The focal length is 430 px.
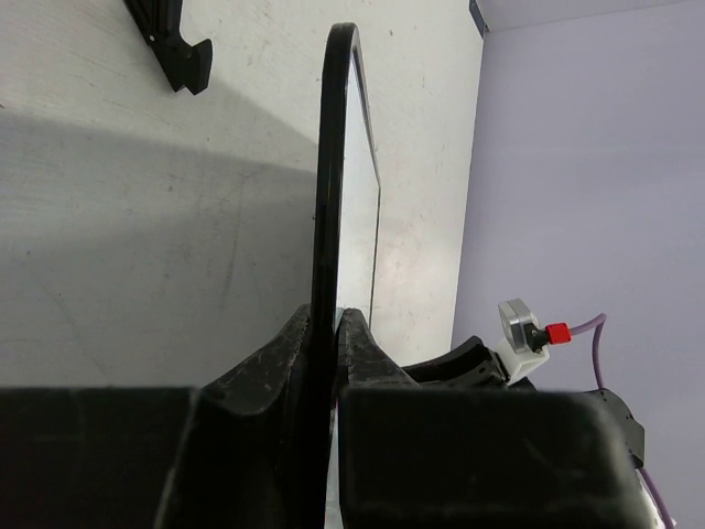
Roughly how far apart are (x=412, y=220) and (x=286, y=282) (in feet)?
0.939

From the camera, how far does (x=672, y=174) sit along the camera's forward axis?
28.33 inches

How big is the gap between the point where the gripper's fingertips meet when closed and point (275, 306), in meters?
0.232

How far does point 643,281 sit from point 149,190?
2.607 feet

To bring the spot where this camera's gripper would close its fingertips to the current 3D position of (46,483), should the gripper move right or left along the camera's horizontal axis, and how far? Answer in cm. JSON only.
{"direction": "left", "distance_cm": 1.6}

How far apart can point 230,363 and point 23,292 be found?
0.157m

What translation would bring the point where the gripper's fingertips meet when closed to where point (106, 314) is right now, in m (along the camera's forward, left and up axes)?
(0.096, 0.131, -0.010)

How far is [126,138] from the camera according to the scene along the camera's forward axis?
245mm

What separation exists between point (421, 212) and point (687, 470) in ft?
1.983

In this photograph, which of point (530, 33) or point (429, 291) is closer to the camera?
point (429, 291)

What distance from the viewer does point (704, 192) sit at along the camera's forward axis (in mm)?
698

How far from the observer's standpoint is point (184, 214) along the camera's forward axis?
0.285 metres

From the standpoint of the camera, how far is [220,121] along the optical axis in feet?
0.990

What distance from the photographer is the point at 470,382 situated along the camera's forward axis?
40.5cm

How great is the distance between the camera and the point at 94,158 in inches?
9.09

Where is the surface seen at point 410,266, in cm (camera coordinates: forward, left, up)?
(62.6, -9.5, 0.4)

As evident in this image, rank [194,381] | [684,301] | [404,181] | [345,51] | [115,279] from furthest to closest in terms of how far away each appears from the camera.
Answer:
[684,301] → [404,181] → [194,381] → [115,279] → [345,51]

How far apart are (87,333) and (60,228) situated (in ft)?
0.195

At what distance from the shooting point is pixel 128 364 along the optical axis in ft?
0.854

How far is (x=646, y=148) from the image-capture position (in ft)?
2.426

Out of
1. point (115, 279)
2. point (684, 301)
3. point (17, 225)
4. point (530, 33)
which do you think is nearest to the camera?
point (17, 225)

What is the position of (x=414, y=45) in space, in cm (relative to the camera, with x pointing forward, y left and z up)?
(56.2, -9.2, 29.2)

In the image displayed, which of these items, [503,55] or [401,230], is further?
[503,55]

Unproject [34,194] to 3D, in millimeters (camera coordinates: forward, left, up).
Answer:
(208, 151, 36)

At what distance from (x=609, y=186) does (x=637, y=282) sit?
0.175 metres

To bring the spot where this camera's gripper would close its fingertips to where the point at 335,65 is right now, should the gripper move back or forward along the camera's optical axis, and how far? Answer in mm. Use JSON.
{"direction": "back", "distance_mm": 45}
